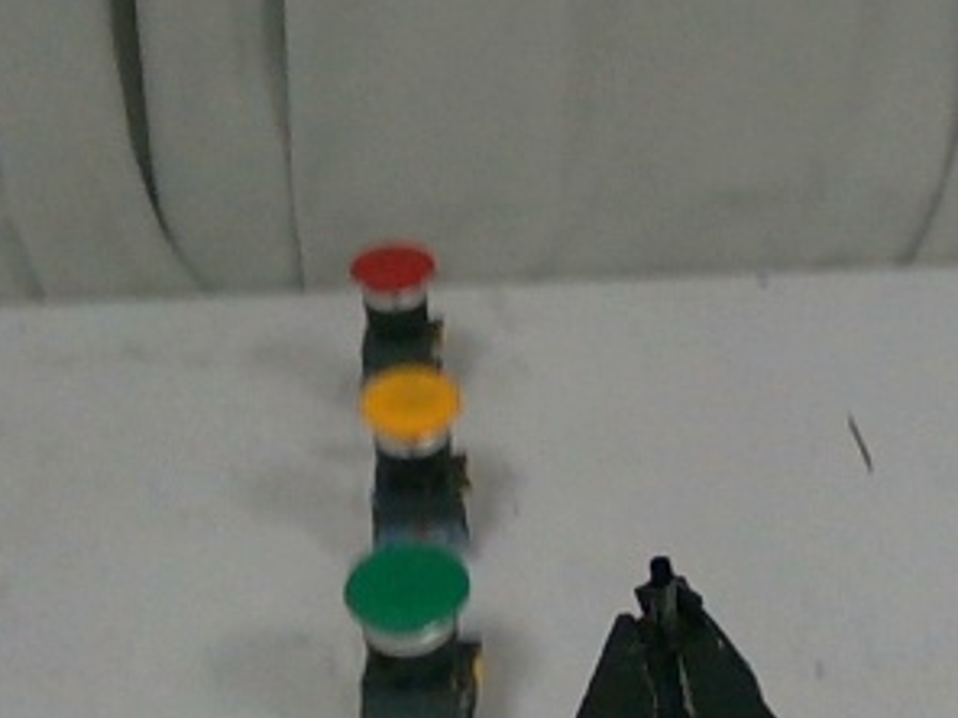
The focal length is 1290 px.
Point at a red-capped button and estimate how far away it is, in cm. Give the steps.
Pixel: (402, 266)
Endpoints: (351, 268), (432, 268)
Apparent span = 432 - 351 = 81 px
Real span ~ 3.6 cm
Distance from the camera = focal length * real span / apparent span = 1290 * 3.6 / 81 = 57.3 cm
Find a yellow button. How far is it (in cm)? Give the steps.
Pixel: (409, 405)
Endpoints: (364, 404), (457, 404)
Apparent span = 457 - 364 = 93 px
Real span ~ 3.5 cm
Distance from the camera = focal length * real span / apparent span = 1290 * 3.5 / 93 = 48.5 cm
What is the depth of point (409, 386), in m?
0.49
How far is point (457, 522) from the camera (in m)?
0.49
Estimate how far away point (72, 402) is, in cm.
62.3
